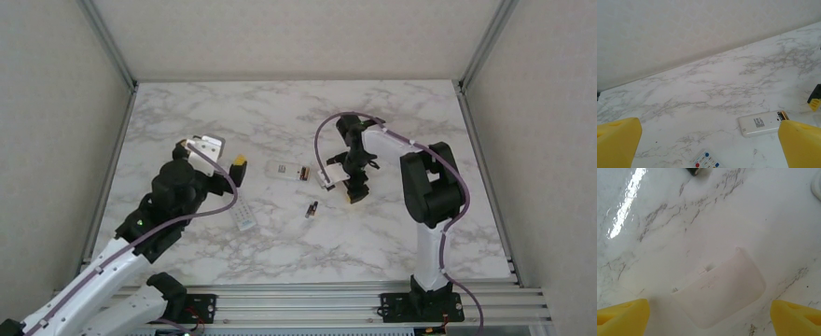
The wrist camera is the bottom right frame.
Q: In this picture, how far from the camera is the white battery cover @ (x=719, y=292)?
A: approx. 10 centimeters
